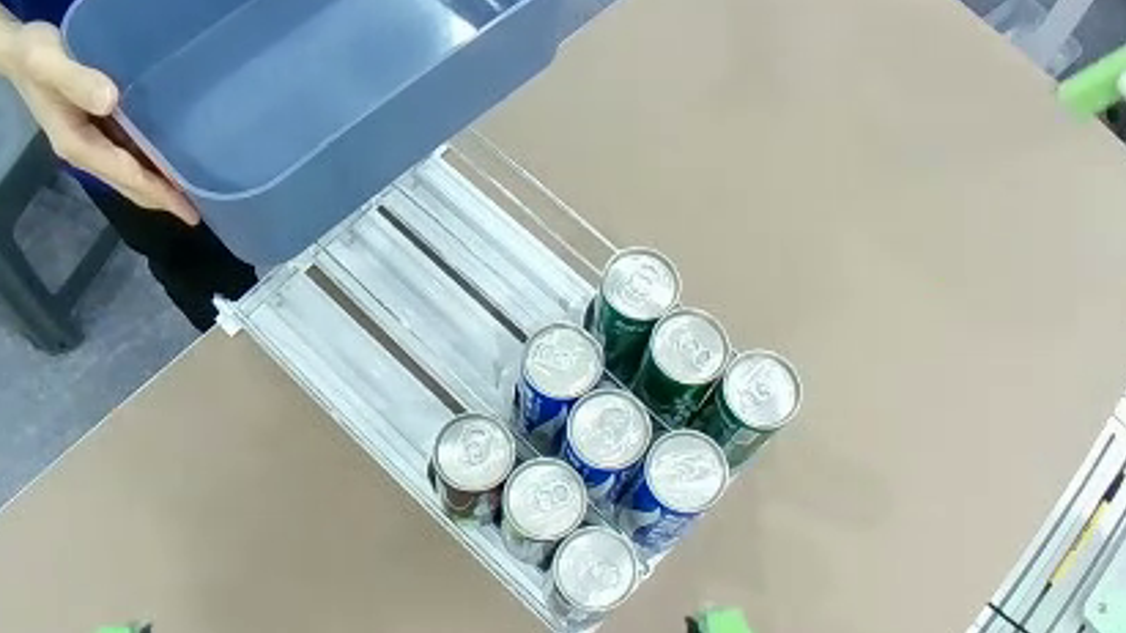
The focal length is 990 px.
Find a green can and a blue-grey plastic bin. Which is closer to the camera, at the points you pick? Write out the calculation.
Green can: at (757, 395), depth ≈ 59.3 cm
Blue-grey plastic bin: at (360, 4), depth ≈ 65.4 cm
Depths: 59.3 < 65.4
Closer to the camera: green can
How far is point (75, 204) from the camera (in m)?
1.83
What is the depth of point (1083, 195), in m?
0.79
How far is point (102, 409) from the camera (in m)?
1.72
